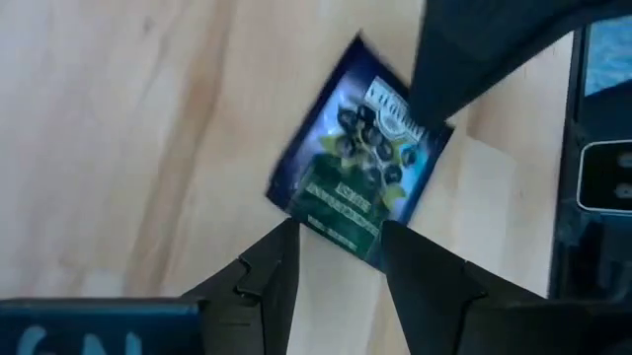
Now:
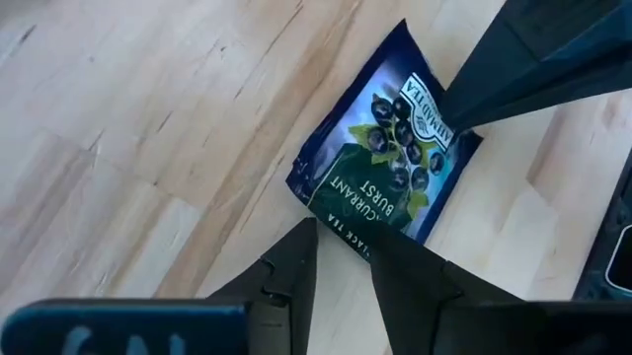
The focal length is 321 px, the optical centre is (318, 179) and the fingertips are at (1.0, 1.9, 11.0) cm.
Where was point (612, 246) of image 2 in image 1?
[577, 168]
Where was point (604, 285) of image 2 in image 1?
[578, 210]
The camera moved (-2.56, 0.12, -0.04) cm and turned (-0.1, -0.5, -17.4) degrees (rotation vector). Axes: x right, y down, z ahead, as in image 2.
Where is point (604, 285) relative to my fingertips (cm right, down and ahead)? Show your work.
In image 1: (578, 210)
Lens distortion: small
Without the rotation = (578, 210) rotated by (0.1, 0.5, 17.4) degrees = (561, 287)
Parallax in x = 561 - 604 = -43 px
Pixels from centre = 561 - 318 = 243 px
Depth = (focal length * move right - pixels from centre * move ahead) / parallax = (321 * (-2.56) - 243 * (-0.04)) / (-43) = (-821.76 - (-9.72)) / (-43) = -812.04 / (-43) = 18.9 cm
Right of the camera ~ 17.1 cm
Down from the camera ~ 6.3 cm
Offset = (right, down, depth) - fingertips = (17.1, 6.3, 18.9) - (1.0, 1.9, 11.0) = (16.1, 4.4, 7.9) cm
Would closing now pinch that exact spot? no
